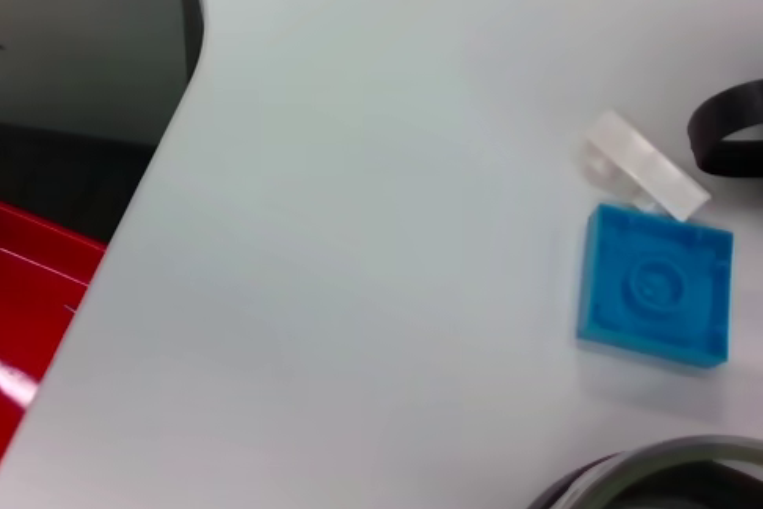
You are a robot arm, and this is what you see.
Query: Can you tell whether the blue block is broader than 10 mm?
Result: yep
